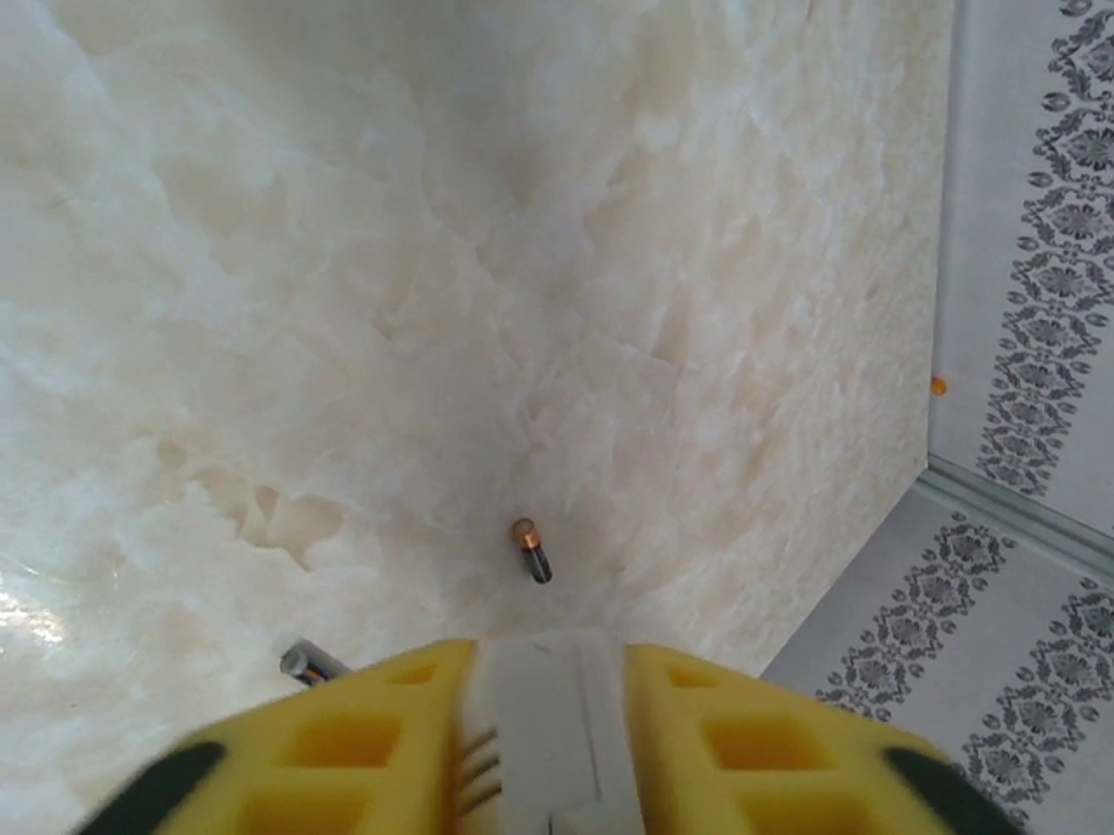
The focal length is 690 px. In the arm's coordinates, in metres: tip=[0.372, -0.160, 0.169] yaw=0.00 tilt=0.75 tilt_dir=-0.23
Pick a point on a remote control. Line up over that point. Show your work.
Remote control: pixel (545, 740)
Spot straight below the gripper: (178, 310)
Gap right in the picture ≈ -0.014 m (as if seen from straight overhead; perspective puts the point's pixel right of the landing spot)
Gap up in the picture ≈ 0.017 m (as if seen from straight overhead; perspective puts the point's pixel below the landing spot)
Picture right, in the arm's axes = (cos(yaw), sin(yaw)) = (cos(0.00), sin(0.00)) = (1.000, 0.000)
Picture up, in the arm's axes = (-sin(yaw), cos(yaw)) = (0.000, 1.000)
Move = gap right × picture right + gap up × picture up = -0.014 × (1.000, 0.000) + 0.017 × (0.000, 1.000) = (-0.014, 0.017) m
New position = tip + move = (0.372, -0.160) + (-0.014, 0.017) = (0.358, -0.143) m
Length of the move = √((-0.014)² + 0.017²) = 0.022 m
Already lined up (within 0.02 m)? 0.022 ≥ 0.02, so no
